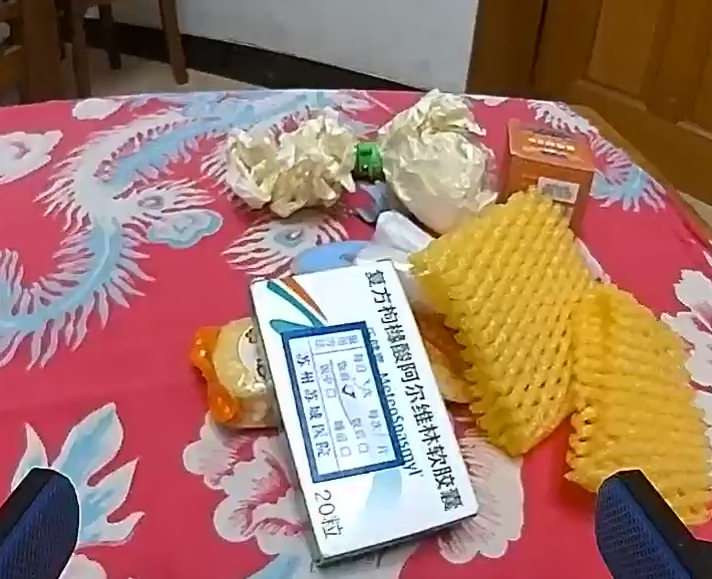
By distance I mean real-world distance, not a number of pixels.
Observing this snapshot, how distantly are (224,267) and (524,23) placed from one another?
1438mm

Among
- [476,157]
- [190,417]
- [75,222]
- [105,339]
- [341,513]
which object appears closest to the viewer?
[341,513]

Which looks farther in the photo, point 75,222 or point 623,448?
point 75,222

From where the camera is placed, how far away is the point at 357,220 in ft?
1.057

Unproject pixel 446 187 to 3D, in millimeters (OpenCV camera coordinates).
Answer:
(40, -45, 267)

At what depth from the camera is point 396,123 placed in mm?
281

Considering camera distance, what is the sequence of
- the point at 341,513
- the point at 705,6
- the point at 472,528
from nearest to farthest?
the point at 341,513 → the point at 472,528 → the point at 705,6

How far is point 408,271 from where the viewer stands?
0.216 m

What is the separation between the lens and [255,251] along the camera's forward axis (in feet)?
0.968

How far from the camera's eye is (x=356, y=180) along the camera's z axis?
0.350m

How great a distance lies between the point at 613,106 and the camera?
155.7 cm

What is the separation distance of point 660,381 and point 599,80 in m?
1.582

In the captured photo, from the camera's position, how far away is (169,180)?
341 millimetres

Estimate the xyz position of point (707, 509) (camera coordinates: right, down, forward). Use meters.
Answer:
(0.123, 0.076, 0.181)

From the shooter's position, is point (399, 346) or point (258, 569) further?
point (399, 346)

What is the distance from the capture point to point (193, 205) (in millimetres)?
322

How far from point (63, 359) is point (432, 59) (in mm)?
1487

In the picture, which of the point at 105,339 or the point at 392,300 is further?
the point at 105,339

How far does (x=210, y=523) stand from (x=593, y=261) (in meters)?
0.231

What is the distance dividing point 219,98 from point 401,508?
353mm

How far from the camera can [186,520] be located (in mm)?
182

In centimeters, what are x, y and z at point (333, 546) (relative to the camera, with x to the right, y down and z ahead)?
(-0.6, 7.1, 16.1)

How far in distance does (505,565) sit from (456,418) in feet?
0.201
